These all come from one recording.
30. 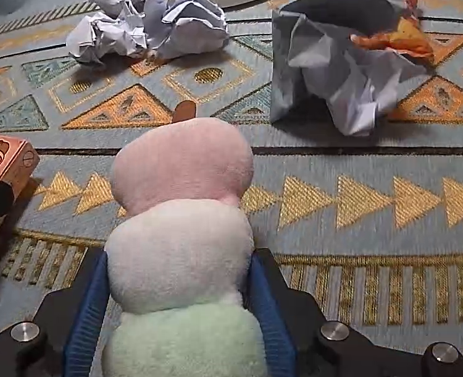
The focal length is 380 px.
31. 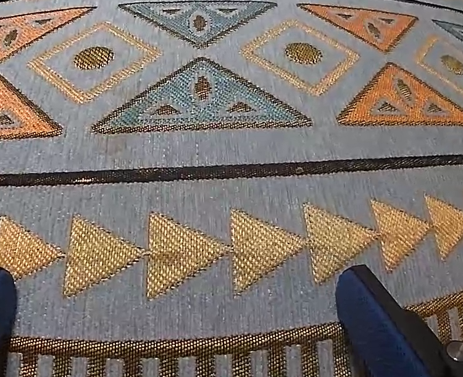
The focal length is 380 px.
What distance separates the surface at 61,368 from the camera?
9.5 cm
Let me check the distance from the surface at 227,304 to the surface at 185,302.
1.3 cm
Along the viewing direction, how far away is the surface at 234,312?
11.1 cm
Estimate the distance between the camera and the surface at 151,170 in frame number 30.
12.7 cm
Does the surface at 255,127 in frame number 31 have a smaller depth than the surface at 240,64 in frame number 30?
yes
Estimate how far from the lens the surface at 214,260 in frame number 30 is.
10.7 cm
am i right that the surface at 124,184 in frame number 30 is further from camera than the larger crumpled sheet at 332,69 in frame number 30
no
